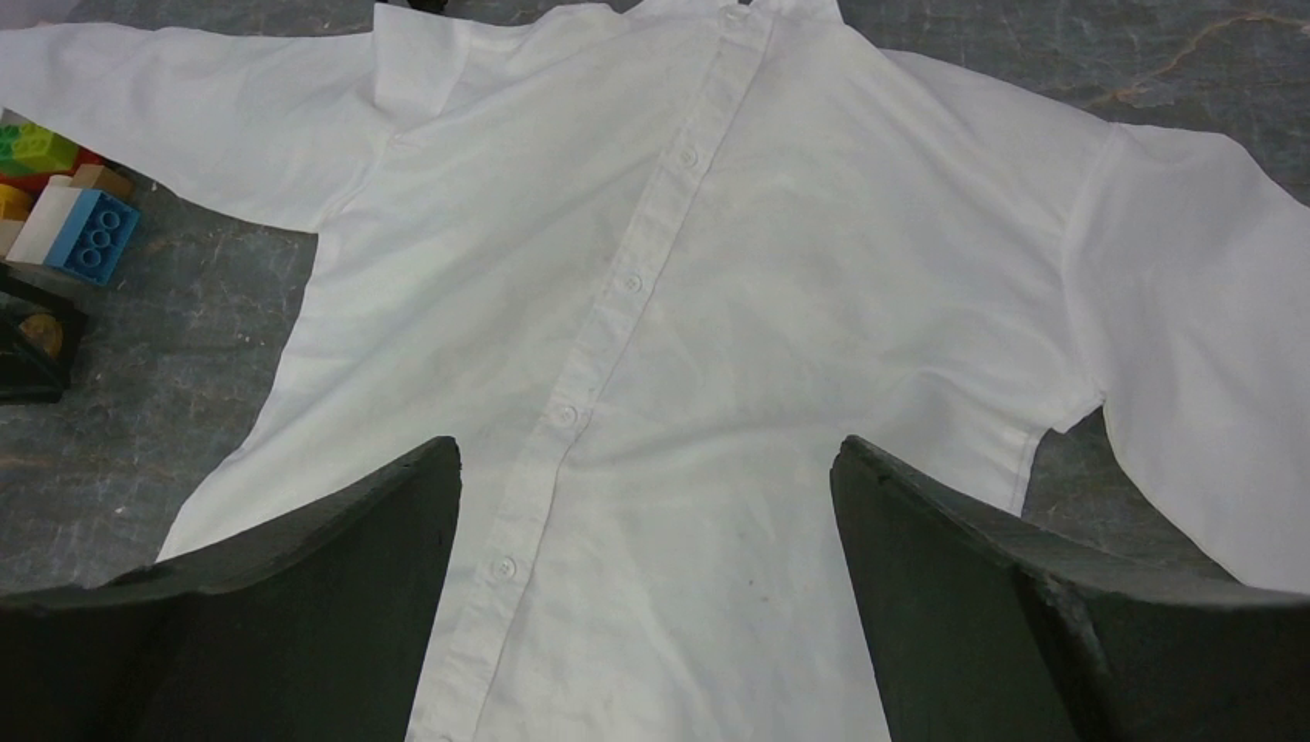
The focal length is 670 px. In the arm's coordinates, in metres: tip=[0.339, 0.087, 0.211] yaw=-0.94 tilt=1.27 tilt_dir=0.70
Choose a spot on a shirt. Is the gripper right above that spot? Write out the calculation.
Shirt: at (716, 238)
Where the gripper would land: (733, 549)
Error right in the picture ≈ -0.002 m
Error up in the picture ≈ 0.167 m
Picture right, in the arm's axes = (cos(yaw), sin(yaw)) = (cos(-0.94), sin(-0.94)) = (0.590, -0.808)
Picture up, in the arm's axes = (-sin(yaw), cos(yaw)) = (0.808, 0.590)
Move = error right · picture right + error up · picture up = -0.002 · (0.590, -0.808) + 0.167 · (0.808, 0.590) = (0.134, 0.100) m
New position = tip + move = (0.339, 0.087) + (0.134, 0.100) = (0.473, 0.187) m
Length of the move = √(0.134² + 0.100²) = 0.167 m
Lined up (within 0.02 m)? 0.167 ≥ 0.02, so no
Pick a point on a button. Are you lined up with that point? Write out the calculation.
Button: at (502, 568)
Where the gripper would land: (733, 549)
Error right in the picture ≈ -0.121 m
Error up in the picture ≈ -0.007 m
Picture right, in the arm's axes = (cos(yaw), sin(yaw)) = (cos(-0.94), sin(-0.94)) = (0.590, -0.808)
Picture up, in the arm's axes = (-sin(yaw), cos(yaw)) = (0.808, 0.590)
Move = error right · picture right + error up · picture up = -0.121 · (0.590, -0.808) + (-0.007) · (0.808, 0.590) = (-0.077, 0.094) m
New position = tip + move = (0.339, 0.087) + (-0.077, 0.094) = (0.262, 0.181) m
Length of the move = √((-0.077)² + 0.094²) = 0.122 m
Lined up (within 0.02 m)? 0.122 ≥ 0.02, so no
